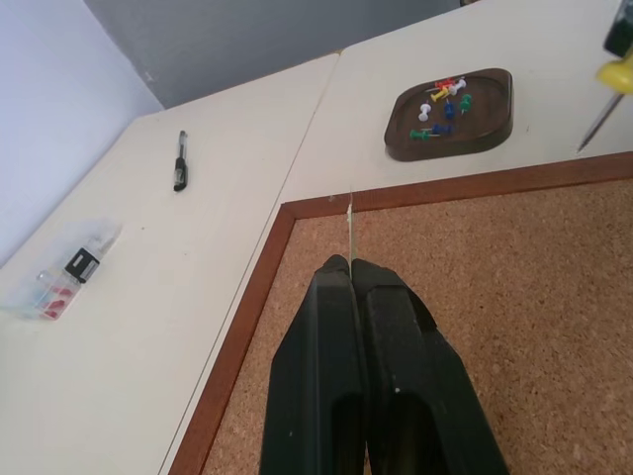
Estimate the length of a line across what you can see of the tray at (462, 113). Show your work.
Real size ≈ 9.1 cm
Edges: (386, 127), (511, 105)
Size in pixels = sqrt((511 - 386)^2 + (127 - 105)^2) = 127 px
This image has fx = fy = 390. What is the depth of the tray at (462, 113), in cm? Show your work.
Depth = focal length * real size / size in pixels = 390 * 9.1 / 127 = 27.9 cm
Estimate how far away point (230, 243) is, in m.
0.316
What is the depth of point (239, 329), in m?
0.231
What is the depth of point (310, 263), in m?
0.246
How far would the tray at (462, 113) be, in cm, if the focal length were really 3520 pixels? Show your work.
Depth = focal length * real size / size in pixels = 3520 * 9.1 / 127 = 252.2 cm
